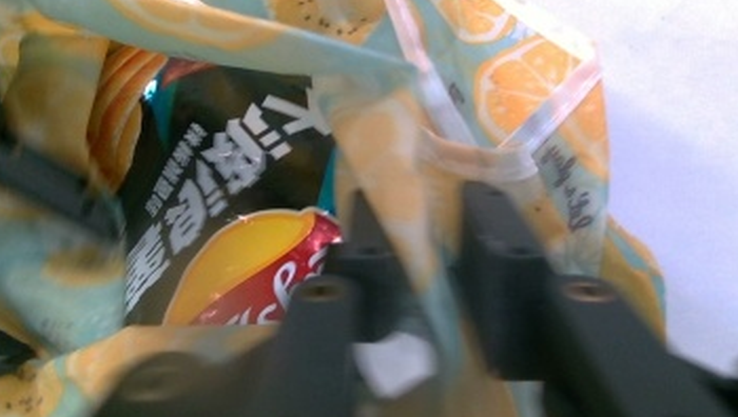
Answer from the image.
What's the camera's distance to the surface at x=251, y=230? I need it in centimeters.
Approximately 9.8 centimeters.
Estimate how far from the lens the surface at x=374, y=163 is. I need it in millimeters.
Somewhere near 92 millimeters.
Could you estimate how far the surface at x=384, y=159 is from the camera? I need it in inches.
Maybe 3.6 inches.
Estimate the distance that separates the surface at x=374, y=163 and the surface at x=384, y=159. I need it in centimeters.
I'd say 0.2 centimeters.
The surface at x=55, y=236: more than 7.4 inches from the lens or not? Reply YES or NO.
NO
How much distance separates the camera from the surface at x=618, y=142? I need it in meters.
0.196 meters.
